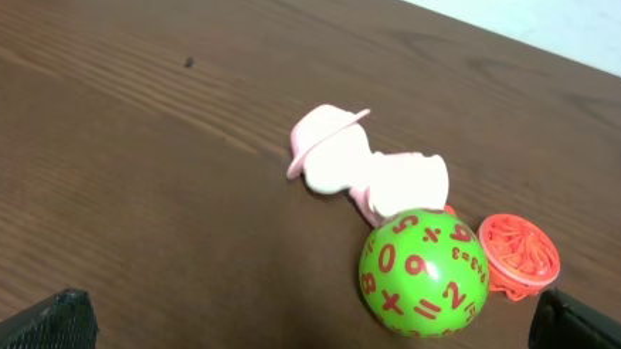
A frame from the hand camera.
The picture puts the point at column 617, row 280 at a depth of 32.2 cm.
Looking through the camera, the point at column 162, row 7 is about 43.2 cm away.
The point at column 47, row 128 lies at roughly 29.7 cm from the camera.
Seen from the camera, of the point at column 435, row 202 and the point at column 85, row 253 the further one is the point at column 435, row 202.
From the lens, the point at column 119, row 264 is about 24.6 cm away.
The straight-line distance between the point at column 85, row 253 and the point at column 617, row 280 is 34.3 cm.
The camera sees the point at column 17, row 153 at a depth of 27.9 cm.
